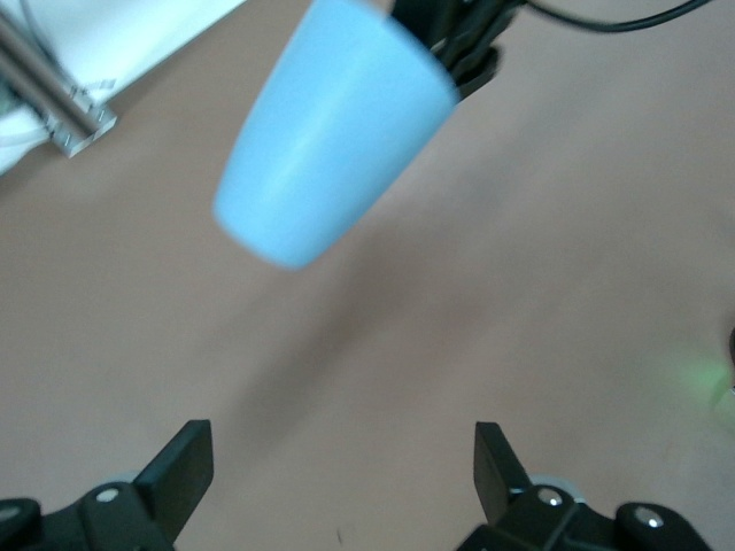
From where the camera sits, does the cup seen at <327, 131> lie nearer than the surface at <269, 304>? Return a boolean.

True

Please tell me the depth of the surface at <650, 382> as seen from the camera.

Roughly 67.5 cm.

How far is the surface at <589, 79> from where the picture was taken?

Roughly 75.8 cm.

